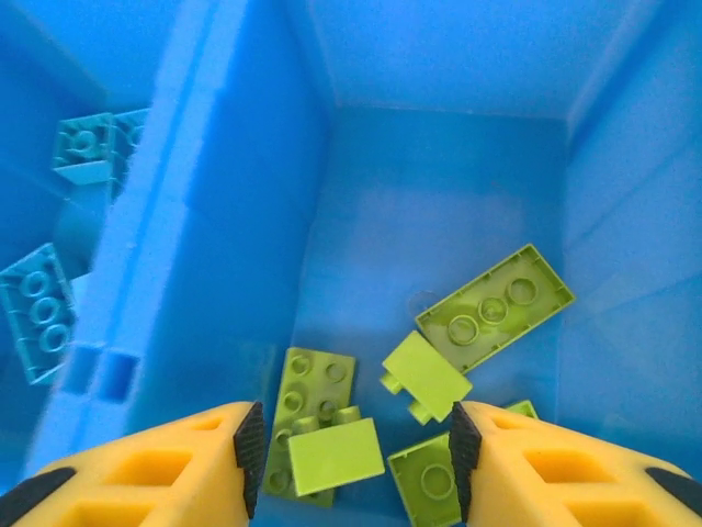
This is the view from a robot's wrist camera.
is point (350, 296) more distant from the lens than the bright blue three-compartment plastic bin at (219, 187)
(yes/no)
Yes
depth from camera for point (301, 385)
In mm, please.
About 192 mm.
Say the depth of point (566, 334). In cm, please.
It's about 18.7 cm away.
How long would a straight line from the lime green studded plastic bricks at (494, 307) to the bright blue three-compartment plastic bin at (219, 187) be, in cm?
Somewhere around 12.7 cm.
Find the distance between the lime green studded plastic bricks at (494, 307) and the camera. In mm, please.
Approximately 190 mm.
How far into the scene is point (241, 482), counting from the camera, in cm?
It's 7.8 cm away.
